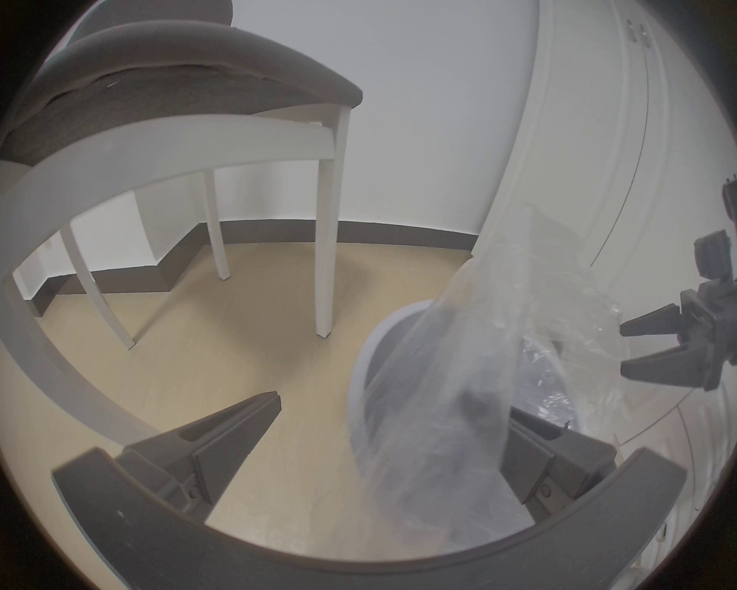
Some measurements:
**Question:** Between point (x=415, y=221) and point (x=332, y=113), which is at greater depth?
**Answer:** point (x=415, y=221)

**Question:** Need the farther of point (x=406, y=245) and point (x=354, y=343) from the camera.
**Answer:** point (x=406, y=245)

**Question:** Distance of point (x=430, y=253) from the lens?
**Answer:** approximately 872 millimetres

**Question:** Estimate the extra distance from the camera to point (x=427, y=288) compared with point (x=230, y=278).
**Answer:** approximately 125 millimetres

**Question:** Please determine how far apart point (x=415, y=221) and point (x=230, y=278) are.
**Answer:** approximately 735 millimetres

